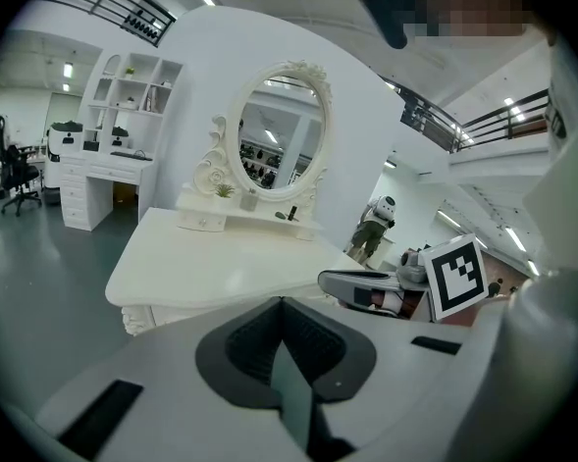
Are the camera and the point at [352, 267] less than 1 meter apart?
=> yes
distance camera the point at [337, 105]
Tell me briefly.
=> Looks like 0.737 meters.
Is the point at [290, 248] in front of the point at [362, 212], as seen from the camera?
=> yes
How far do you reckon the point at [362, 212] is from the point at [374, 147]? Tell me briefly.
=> Around 0.498 meters, point to point.
